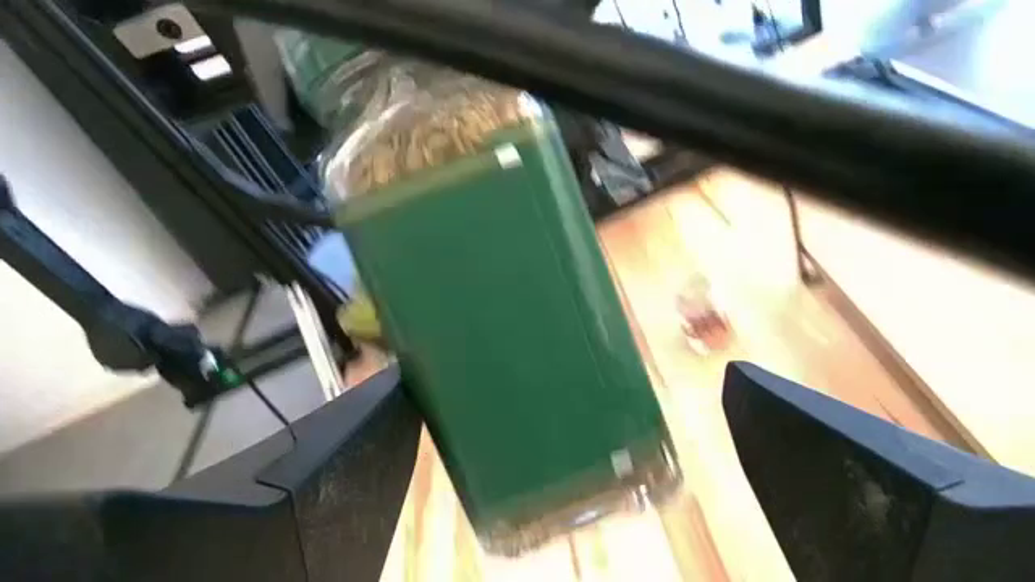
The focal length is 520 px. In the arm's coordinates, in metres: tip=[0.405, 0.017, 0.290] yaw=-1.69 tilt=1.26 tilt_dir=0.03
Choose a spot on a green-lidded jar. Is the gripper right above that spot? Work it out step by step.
Green-lidded jar: at (464, 223)
Spot straight below the gripper: (578, 382)
Gap right in the picture: about -0.006 m
Gap up in the picture: about 0.004 m
Picture right, in the arm's axes = (cos(yaw), sin(yaw)) = (cos(-1.69), sin(-1.69)) = (-0.119, -0.993)
Picture up, in the arm's axes = (-sin(yaw), cos(yaw)) = (0.993, -0.119)
Move = gap right * picture right + gap up * picture up = -0.006 * (-0.119, -0.993) + 0.004 * (0.993, -0.119) = (0.005, 0.005) m
Target = tip + move = (0.405, 0.017) + (0.005, 0.005) = (0.410, 0.022) m
Distance to move = sqrt(0.005^2 + 0.005^2) = 0.007 m
Lined up (within 0.02 m)? 0.007 < 0.02, so yes
